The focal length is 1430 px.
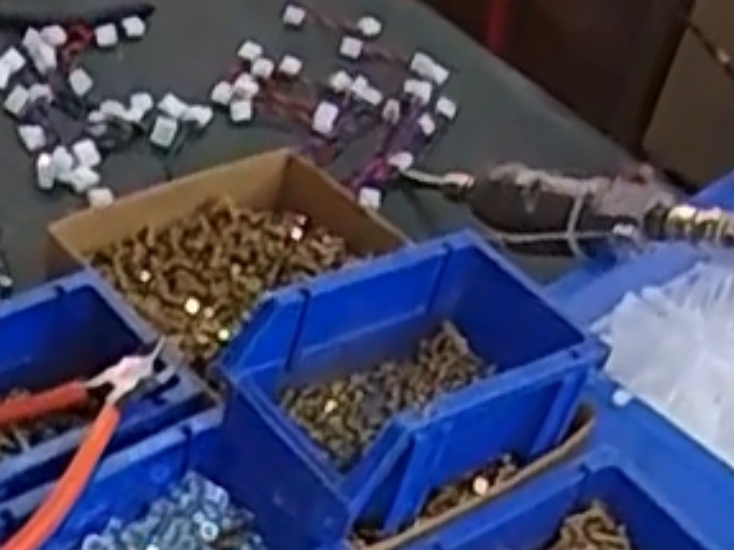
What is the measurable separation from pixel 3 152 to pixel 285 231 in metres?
0.202

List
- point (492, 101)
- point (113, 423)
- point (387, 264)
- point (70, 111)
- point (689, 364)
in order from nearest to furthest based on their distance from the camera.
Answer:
point (113, 423) → point (387, 264) → point (689, 364) → point (70, 111) → point (492, 101)

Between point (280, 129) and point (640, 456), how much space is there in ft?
1.259

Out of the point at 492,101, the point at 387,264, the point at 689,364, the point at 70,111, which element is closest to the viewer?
the point at 387,264

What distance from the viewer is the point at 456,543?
2.125 feet

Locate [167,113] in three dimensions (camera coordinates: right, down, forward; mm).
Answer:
(-135, -109, 959)

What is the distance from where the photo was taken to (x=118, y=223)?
824 mm

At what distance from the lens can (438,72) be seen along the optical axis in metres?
1.063

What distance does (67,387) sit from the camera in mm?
690

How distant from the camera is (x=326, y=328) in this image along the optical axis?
71.1cm

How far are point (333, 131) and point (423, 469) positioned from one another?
1.319ft

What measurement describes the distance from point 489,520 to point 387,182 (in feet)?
1.086

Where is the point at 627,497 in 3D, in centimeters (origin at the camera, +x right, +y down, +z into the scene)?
(12.5, 10.7, 70.2)

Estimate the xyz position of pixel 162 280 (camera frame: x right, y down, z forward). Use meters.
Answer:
(-0.114, 0.003, 0.788)

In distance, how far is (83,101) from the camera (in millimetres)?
951

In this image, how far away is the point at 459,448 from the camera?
0.672 meters

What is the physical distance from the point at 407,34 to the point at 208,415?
0.494 metres

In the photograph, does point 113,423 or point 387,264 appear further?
point 387,264

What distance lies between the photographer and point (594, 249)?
803mm

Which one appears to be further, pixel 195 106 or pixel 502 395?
pixel 195 106

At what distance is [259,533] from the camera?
2.183ft

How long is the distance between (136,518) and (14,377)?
103 mm
